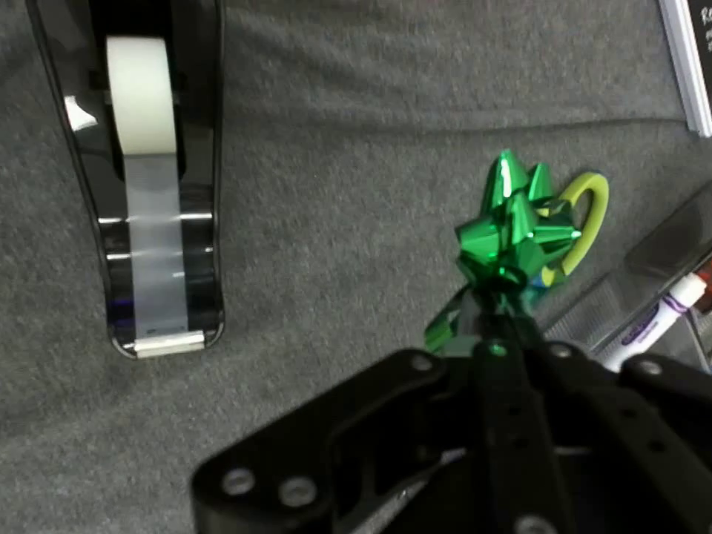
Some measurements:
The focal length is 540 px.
Depth reading at the green ribbon at (518, 225)? 153 mm
Depth to the point at (450, 288), please. 336 mm
Depth of the scissors at (601, 210) from the viewer? 347 mm
What's the camera depth reading for the point at (121, 459)? 300 mm
Tell me the distance between the camera and the point at (506, 133). 319 mm
Measure how far the green ribbon at (518, 225) and the point at (121, 459) are from each other. 252 mm
Determine whether the point at (78, 316) is positioned farther from the camera than the point at (621, 66). Reply YES or NO. NO
